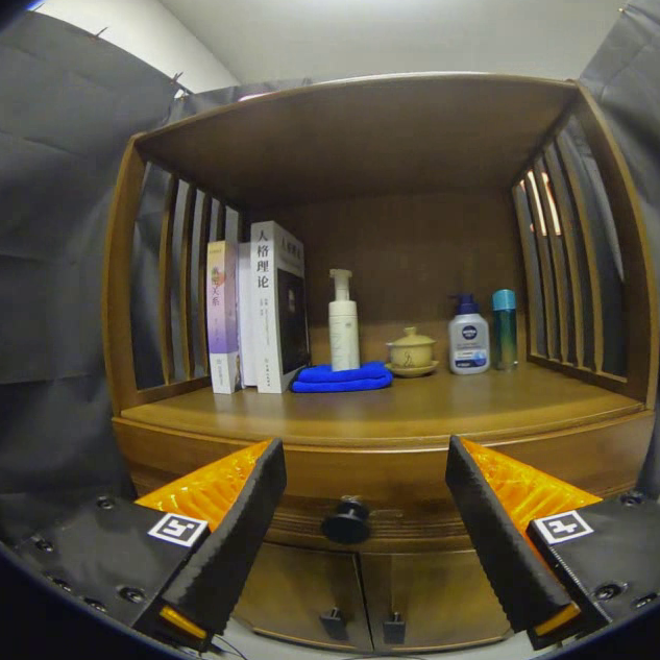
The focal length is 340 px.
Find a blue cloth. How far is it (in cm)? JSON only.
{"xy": [369, 376], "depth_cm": 44.6}
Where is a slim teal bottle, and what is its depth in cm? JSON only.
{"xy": [504, 298], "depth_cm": 48.9}
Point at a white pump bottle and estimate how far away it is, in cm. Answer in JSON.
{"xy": [342, 307], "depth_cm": 51.0}
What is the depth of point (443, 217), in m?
0.603
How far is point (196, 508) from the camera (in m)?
0.081
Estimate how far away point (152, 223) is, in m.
0.925
